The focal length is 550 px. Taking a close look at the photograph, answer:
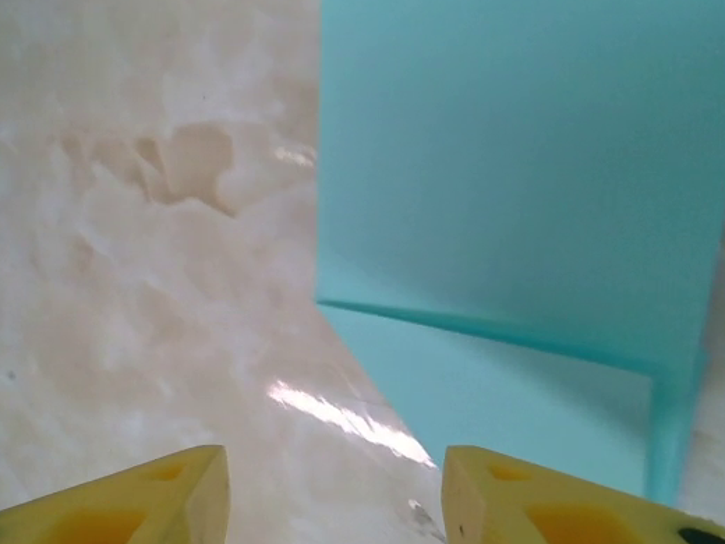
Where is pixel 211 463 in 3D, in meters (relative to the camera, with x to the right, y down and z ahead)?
(-0.023, 0.029, 0.082)

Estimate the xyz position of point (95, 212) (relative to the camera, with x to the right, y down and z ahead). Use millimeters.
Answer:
(-94, -21, 186)

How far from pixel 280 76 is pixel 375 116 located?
3.1 centimetres

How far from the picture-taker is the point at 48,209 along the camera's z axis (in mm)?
195

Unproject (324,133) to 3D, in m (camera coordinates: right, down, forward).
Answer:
(-0.011, -0.038, 0.150)

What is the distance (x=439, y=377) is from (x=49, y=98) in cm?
16.5

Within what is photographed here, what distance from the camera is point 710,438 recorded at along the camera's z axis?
125 millimetres

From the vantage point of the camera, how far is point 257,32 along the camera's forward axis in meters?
0.154

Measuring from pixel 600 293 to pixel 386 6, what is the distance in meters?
0.088

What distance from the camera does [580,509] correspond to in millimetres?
72

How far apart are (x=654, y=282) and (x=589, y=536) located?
72mm

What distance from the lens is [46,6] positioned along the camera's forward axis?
0.601 ft

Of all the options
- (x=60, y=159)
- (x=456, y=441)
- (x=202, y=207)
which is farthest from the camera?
(x=60, y=159)

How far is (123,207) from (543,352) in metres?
0.139

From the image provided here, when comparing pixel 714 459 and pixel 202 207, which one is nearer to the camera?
pixel 714 459

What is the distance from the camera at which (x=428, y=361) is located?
148mm

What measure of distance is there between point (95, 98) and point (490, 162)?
0.134 m

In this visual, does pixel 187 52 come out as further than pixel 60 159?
No

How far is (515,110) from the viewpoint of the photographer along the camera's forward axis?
0.131 m

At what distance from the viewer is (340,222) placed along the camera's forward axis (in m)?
0.152

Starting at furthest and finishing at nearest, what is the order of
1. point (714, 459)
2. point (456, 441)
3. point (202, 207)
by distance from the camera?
point (202, 207) → point (456, 441) → point (714, 459)

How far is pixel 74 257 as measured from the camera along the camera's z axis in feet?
0.633

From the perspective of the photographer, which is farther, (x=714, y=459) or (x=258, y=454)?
(x=258, y=454)
